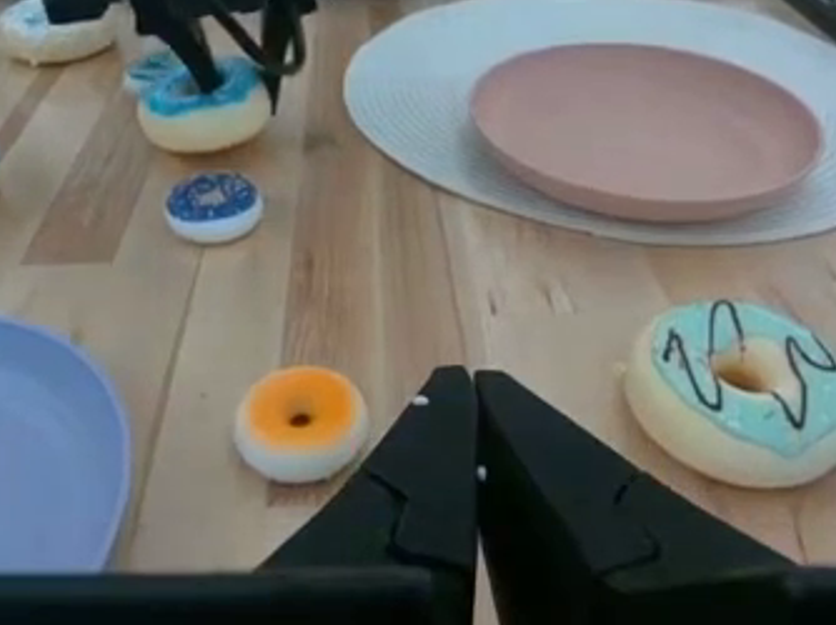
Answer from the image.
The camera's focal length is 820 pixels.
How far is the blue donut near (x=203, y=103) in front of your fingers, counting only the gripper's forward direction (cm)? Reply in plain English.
The axial distance from the jaws to the blue donut near (x=203, y=103) is 36.9 centimetres.
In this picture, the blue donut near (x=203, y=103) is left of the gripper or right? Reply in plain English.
In this image, the blue donut near (x=203, y=103) sits on the gripper's left.
